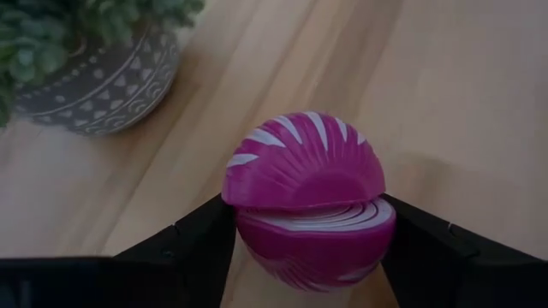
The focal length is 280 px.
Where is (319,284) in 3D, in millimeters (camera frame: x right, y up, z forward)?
(13, -38, 81)

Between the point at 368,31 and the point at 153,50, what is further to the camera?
the point at 368,31

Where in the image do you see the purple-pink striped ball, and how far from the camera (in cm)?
(304, 192), 7.9 cm

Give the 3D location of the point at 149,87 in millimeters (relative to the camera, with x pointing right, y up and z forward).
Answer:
(-61, 33, 133)

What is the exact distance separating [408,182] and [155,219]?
4.56 inches

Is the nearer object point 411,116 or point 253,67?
point 411,116

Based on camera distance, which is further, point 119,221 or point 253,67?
point 253,67

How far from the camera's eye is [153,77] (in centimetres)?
13.1

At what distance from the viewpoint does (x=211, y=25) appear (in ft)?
0.578

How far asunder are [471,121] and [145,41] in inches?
5.73

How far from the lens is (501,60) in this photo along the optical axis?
0.130 m

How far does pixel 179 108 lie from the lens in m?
0.155

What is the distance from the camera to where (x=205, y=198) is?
131 millimetres

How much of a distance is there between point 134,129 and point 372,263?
139mm

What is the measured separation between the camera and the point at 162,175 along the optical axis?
140 mm

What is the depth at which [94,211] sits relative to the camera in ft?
0.457

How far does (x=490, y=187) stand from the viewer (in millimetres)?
110

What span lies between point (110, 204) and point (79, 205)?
0.060 ft
